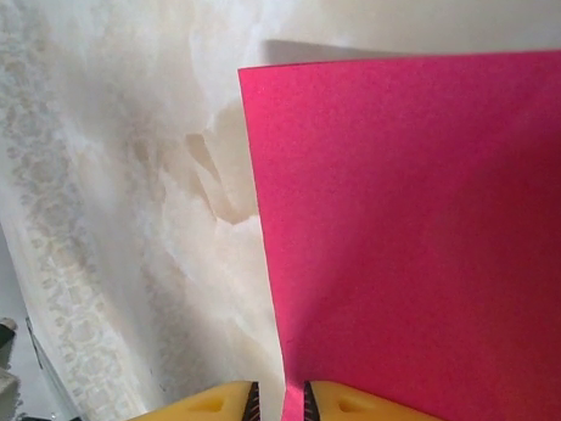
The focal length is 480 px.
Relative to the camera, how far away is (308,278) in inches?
3.48

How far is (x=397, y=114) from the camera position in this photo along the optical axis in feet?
0.21

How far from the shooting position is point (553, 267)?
0.172 feet

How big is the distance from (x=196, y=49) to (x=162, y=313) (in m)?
0.10

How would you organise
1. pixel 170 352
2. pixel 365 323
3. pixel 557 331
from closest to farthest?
pixel 557 331 < pixel 365 323 < pixel 170 352

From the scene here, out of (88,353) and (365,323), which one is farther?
(88,353)

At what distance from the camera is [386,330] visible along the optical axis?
7.6cm

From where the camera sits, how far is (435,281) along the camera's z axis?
0.215 ft

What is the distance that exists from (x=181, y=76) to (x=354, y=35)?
0.05 metres

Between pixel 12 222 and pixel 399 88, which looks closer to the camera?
pixel 399 88

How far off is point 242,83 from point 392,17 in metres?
0.03

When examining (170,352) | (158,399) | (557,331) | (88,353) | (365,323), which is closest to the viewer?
(557,331)

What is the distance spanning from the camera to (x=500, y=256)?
57 mm

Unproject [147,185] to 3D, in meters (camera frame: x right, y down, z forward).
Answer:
(-0.040, -0.008, 0.145)

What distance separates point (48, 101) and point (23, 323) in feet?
1.66

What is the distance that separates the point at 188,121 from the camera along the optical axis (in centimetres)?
11.3

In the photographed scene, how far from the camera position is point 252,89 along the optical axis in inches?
3.37

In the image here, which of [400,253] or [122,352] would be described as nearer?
[400,253]

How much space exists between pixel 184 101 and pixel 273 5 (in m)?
0.04

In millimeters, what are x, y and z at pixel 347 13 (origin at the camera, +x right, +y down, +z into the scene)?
(9, -27, 67)

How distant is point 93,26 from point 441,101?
12.4 centimetres

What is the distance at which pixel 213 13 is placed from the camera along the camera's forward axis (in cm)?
9.3

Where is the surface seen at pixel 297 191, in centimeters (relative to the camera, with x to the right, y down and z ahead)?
(0.3, -0.3, 8.4)
